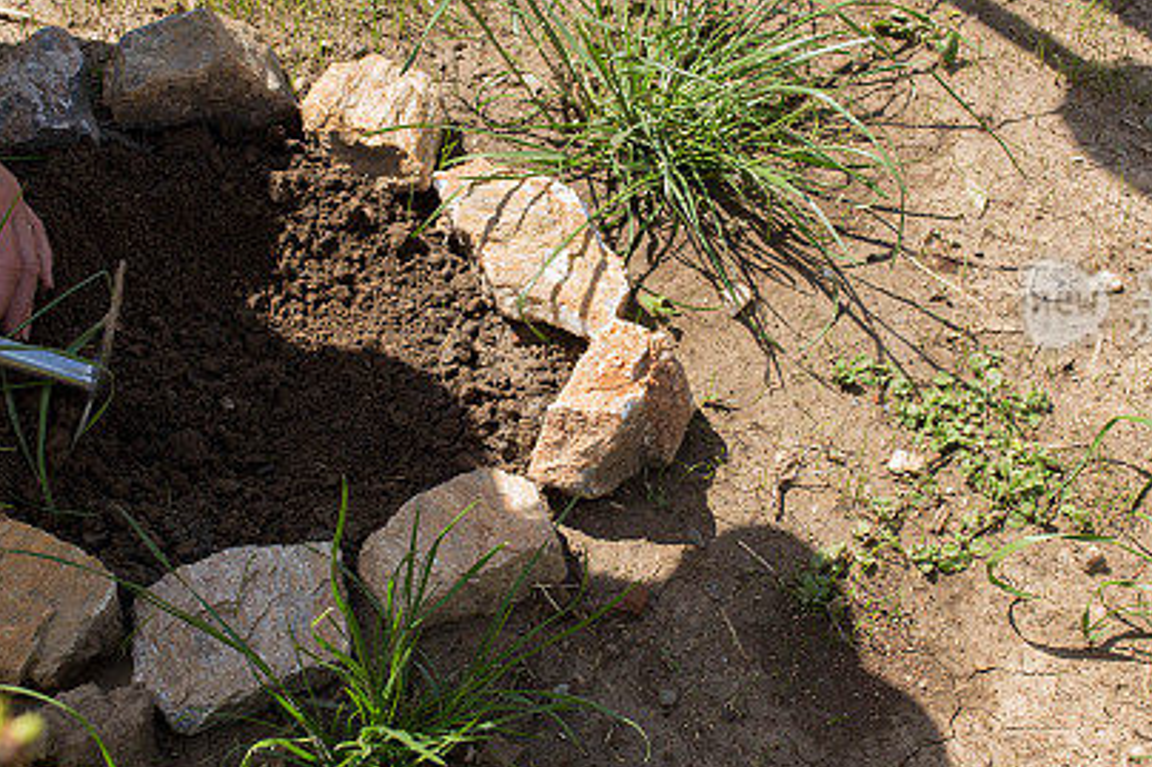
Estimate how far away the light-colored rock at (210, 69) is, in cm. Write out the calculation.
Edge pixels: (101, 92), (292, 90)
Actual span ~ 31.4 cm
Span in pixels = sqrt((292 - 101)**2 + (92 - 90)**2) = 191 px
Focal length ~ 1570 px
Depth = focal length * actual span / span in pixels = 1570 * 31.4 / 191 = 258.1 cm
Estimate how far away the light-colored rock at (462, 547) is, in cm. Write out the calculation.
Edge pixels: (365, 593), (550, 512)
Actual span ~ 27.9 cm
Span in pixels = sqrt((550 - 365)**2 + (593 - 512)**2) = 202 px
Depth = focal length * actual span / span in pixels = 1570 * 27.9 / 202 = 216.8 cm
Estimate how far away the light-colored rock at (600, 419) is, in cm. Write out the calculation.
Edge pixels: (642, 325), (584, 498)
Actual span ~ 26.2 cm
Span in pixels = sqrt((642 - 584)**2 + (498 - 325)**2) = 182 px
Depth = focal length * actual span / span in pixels = 1570 * 26.2 / 182 = 226.0 cm
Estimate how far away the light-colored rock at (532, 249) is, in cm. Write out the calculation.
Edge pixels: (476, 159), (593, 337)
Actual span ~ 33.5 cm
Span in pixels = sqrt((593 - 476)**2 + (337 - 159)**2) = 213 px
Depth = focal length * actual span / span in pixels = 1570 * 33.5 / 213 = 246.9 cm
